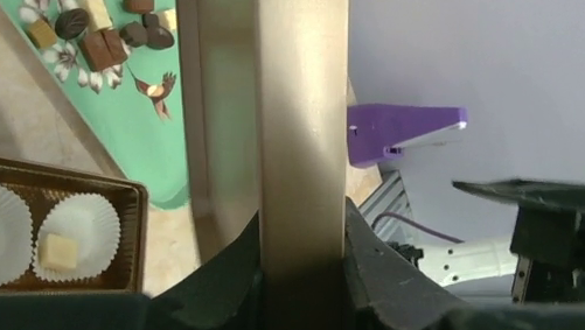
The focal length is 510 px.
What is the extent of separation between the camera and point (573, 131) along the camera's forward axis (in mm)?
807

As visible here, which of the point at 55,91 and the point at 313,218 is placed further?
the point at 55,91

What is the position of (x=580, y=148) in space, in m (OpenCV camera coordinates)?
(0.476, -0.027, 0.812)

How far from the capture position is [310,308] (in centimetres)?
9.8

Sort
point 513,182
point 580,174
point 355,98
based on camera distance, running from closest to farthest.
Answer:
point 513,182
point 580,174
point 355,98

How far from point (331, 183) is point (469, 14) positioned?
2.707 ft

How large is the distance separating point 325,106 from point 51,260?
41.3 cm

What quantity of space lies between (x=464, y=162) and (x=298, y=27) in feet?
2.982

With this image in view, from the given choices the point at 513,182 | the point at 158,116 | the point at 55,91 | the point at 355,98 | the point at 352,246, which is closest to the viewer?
the point at 352,246

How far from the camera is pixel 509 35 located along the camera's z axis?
0.801 meters

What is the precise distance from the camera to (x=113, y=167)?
1.711ft

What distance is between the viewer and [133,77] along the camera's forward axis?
1.801 feet

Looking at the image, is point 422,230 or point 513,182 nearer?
point 513,182

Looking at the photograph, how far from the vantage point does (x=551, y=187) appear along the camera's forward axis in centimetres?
35.6

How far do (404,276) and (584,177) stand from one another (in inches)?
34.54

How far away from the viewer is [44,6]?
0.479m

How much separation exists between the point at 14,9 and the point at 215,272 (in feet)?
1.524

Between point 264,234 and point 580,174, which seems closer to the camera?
point 264,234

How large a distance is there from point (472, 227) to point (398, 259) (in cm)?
95.1

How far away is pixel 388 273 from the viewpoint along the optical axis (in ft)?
0.291

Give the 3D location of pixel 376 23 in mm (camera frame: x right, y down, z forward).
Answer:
(156, -261, 917)

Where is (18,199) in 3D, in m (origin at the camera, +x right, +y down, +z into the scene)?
(-0.223, 0.028, 0.417)

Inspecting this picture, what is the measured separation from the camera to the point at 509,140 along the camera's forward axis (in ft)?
2.854
